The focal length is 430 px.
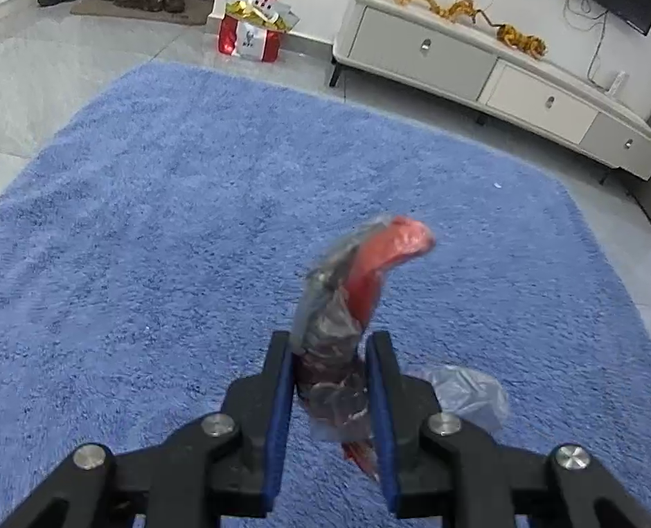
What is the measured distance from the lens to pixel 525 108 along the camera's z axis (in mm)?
1650

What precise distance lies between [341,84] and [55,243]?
162.6 cm

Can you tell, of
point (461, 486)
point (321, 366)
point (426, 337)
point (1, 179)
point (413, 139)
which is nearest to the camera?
point (461, 486)

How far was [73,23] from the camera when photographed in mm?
1568

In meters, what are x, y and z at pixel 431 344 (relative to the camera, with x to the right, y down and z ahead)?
(0.072, 0.055, 0.281)

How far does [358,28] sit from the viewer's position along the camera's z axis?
1.45 metres

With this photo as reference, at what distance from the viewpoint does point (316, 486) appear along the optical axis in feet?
0.65

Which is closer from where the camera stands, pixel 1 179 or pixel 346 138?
pixel 346 138

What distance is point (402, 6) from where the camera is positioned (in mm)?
1429

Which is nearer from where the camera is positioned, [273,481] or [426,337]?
[273,481]

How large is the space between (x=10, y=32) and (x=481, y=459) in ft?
7.63

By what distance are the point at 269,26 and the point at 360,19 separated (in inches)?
15.11

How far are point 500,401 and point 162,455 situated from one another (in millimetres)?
117

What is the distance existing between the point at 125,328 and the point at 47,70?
1.58 meters

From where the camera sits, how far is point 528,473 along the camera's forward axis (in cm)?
6.9

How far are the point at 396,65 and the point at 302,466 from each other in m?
1.66

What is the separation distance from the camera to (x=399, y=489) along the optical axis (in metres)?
0.07

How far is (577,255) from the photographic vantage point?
1.337ft

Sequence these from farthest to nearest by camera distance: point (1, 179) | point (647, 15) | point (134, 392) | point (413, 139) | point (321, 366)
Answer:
1. point (647, 15)
2. point (1, 179)
3. point (413, 139)
4. point (134, 392)
5. point (321, 366)

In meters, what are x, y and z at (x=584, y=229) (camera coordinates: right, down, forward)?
(0.319, -0.038, 0.454)

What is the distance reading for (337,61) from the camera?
158.9 cm

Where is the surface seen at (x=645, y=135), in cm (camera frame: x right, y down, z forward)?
(166.5, -63.4, 166.6)

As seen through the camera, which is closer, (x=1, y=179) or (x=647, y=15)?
(x=1, y=179)
